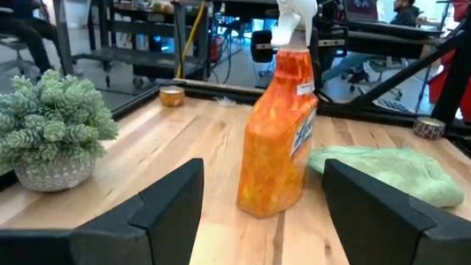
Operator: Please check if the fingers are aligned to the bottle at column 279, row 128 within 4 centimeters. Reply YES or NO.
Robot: NO
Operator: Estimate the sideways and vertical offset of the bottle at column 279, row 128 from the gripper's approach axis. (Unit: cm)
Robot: 3.4 centimeters to the right, 6.8 centimeters down
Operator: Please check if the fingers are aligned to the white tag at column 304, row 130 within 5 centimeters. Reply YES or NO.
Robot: NO
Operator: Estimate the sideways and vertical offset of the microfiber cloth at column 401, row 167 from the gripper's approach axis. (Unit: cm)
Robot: 25.4 centimeters to the right, 17.5 centimeters down
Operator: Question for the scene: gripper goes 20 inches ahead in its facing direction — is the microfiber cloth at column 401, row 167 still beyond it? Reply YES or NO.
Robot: NO
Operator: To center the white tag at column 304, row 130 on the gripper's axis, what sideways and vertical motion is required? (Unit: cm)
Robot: 7.2 centimeters to the right, 8.2 centimeters down
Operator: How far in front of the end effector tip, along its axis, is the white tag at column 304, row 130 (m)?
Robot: approx. 0.254 meters
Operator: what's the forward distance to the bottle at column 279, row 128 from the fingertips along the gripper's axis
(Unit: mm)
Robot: approx. 224 millimeters
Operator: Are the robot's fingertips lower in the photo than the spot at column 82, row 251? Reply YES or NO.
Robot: NO
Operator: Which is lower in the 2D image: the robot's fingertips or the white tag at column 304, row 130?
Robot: the robot's fingertips
